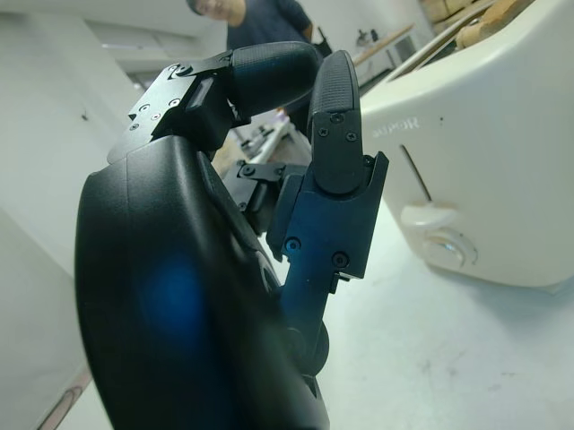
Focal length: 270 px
The distance between the lens and the spot at 364,26 is 330 centimetres.
The depth offset of the spot at 431,142 relative to the spot at 456,90 is 2 centimetres.
The actual distance between the spot at 456,90 and the spot at 103,54 is close to 408 centimetres.
The estimated depth of the spot at 103,54 from the camera is 311 centimetres.
